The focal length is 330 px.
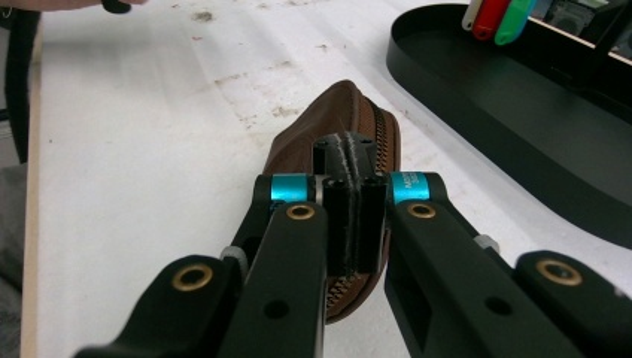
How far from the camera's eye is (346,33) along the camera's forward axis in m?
0.36

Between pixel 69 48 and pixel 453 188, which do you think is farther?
pixel 69 48

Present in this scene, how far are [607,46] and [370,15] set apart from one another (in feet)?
0.77

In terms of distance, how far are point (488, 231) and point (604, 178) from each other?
10.6 cm

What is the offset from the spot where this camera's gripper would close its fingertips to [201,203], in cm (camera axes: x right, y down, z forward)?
(-8.0, 0.9, 9.0)

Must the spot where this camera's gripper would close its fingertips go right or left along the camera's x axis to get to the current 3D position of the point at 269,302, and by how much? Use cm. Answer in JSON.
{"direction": "left", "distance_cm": 1.6}

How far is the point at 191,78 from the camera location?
296mm

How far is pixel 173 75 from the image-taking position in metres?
0.30

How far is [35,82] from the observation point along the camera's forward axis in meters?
0.29

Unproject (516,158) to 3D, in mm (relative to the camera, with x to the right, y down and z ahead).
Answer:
(132, -13, 212)

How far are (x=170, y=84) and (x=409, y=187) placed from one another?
0.880 ft

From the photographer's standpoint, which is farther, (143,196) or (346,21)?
(346,21)

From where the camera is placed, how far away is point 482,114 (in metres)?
0.22

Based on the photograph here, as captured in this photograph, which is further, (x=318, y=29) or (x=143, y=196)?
(x=318, y=29)

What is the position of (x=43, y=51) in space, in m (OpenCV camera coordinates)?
(-0.274, -0.128, 0.324)

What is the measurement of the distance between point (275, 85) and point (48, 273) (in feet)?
0.68

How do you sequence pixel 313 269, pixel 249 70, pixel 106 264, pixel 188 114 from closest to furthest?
pixel 313 269
pixel 106 264
pixel 188 114
pixel 249 70

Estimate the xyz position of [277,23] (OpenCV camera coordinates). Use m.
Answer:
(-0.044, -0.180, 0.375)

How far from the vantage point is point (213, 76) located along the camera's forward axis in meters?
0.30

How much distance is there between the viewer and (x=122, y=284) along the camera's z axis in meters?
0.17

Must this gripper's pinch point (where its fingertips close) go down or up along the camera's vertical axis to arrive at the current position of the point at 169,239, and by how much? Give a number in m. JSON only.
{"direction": "down", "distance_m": 0.028}

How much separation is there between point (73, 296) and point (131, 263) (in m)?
0.03

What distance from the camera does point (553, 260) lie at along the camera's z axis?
6.0 centimetres

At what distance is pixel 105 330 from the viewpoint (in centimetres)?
15.3

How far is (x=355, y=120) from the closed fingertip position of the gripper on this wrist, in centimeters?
3.8

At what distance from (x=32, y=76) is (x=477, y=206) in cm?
39.0

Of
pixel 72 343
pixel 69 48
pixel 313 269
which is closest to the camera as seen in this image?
pixel 313 269
